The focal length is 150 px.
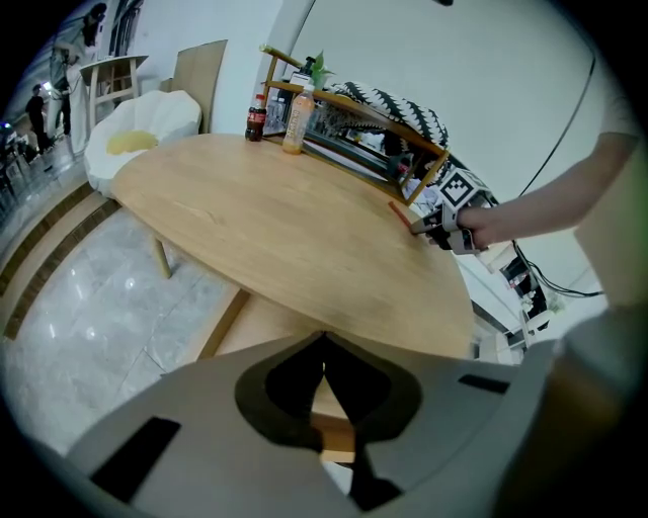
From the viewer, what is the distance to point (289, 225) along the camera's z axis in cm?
23.2

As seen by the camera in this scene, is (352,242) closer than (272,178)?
Yes

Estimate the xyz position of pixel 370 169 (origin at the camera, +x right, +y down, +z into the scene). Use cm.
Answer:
(24.3, -48.3, 72.7)

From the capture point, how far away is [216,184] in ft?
0.766

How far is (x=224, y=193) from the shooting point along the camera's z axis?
226 mm

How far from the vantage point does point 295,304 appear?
6.34 inches

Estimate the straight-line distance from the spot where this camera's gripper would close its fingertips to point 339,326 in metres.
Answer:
0.057

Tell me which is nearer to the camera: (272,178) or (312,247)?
(312,247)

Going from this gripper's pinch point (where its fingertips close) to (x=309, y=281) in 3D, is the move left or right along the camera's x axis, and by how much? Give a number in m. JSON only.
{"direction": "left", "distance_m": 0.026}

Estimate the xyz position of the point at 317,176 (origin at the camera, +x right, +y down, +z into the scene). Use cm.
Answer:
(-1.9, -22.9, 38.8)

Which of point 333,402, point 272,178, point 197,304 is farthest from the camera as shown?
point 197,304

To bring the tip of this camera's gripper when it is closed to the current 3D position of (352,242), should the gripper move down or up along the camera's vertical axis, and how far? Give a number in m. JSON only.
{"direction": "up", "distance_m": 0.084}

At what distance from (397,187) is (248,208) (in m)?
0.717

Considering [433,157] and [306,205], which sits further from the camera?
[433,157]

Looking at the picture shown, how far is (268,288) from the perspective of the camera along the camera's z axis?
0.528ft

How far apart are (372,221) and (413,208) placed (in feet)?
2.222

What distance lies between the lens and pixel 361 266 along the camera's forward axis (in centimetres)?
23.1

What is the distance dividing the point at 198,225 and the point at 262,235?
0.304 ft

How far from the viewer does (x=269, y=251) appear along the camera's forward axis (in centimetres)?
19.0

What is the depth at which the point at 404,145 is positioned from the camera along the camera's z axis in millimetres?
587

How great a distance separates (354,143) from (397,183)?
1.086 m

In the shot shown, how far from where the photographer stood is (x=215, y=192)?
220 millimetres

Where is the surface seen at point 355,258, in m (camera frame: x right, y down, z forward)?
(0.050, -0.002, 0.238)

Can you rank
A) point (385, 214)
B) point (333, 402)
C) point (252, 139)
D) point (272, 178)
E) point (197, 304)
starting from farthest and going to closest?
point (197, 304) > point (252, 139) > point (385, 214) > point (272, 178) > point (333, 402)

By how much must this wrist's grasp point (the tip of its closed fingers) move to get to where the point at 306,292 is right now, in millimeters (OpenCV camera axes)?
(-29, -15, 64)

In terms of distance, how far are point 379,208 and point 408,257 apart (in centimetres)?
16.8

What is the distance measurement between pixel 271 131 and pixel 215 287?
3.114 feet
